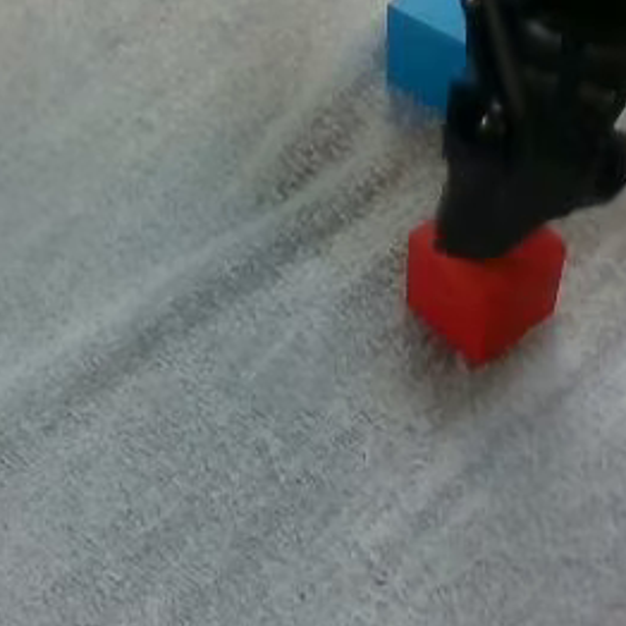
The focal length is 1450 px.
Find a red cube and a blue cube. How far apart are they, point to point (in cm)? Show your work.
Red cube: pixel (483, 292), depth ≈ 49.0 cm
Blue cube: pixel (426, 34), depth ≈ 57.4 cm
Gap in the image plane ≈ 10.8 cm
Depth gap = 57.4 - 49.0 = 8.4 cm
Total distance = √(gap in the image plane² + depth gap²) = √(10.8² + 8.4²) = 13.7 cm
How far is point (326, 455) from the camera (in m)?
0.500
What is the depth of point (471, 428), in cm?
50.3
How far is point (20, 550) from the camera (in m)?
0.485
